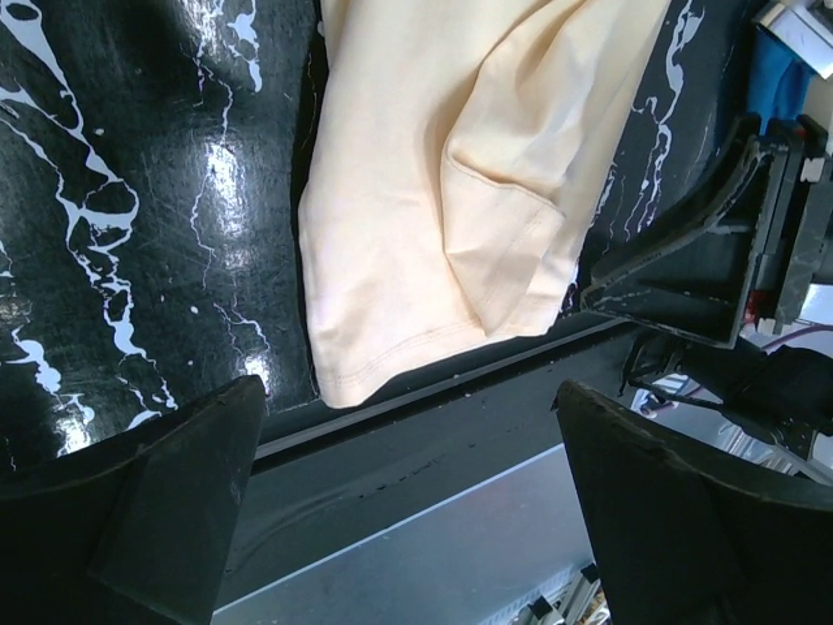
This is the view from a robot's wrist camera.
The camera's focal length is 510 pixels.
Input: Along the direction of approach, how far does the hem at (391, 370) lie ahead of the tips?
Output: approximately 9.1 centimeters
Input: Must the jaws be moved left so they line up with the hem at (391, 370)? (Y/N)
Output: Y
